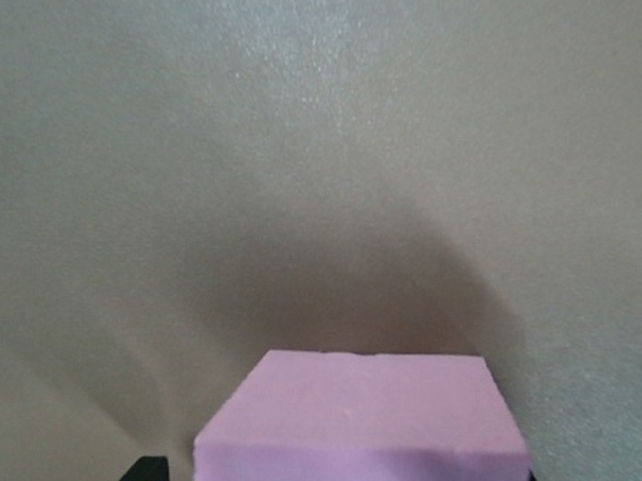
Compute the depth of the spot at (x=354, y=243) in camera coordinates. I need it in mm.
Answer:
155
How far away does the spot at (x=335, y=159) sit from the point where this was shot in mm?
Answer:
154
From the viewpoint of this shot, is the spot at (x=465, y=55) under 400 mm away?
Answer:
Yes.
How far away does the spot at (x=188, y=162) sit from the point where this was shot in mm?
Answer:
159
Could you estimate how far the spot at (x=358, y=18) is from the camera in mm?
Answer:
149
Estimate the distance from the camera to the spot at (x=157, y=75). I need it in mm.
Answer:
157
